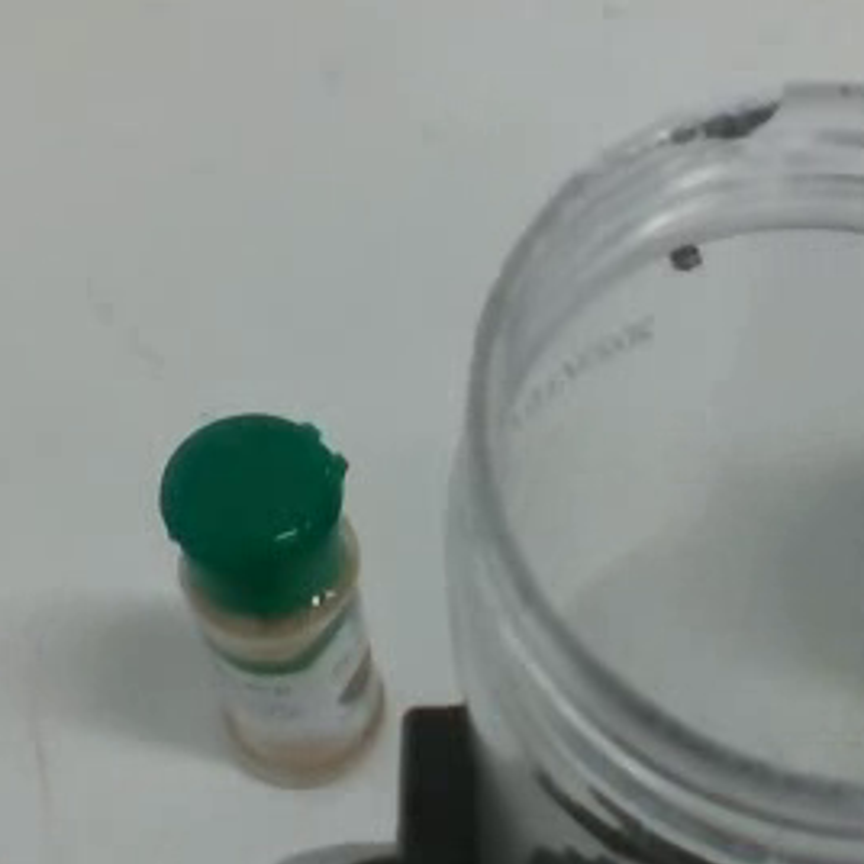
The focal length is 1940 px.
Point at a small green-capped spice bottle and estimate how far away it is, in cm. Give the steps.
Location: (249, 488)
Endpoints: (194, 612), (356, 586)
Apparent size = √((356 - 194)² + (612 - 586)²) = 164 px
Real size ≈ 3.4 cm
Distance = focal length × real size / apparent size = 1940 × 3.4 / 164 = 40.2 cm
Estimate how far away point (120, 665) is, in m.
0.481
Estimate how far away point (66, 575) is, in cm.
49.5
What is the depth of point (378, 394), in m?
0.518
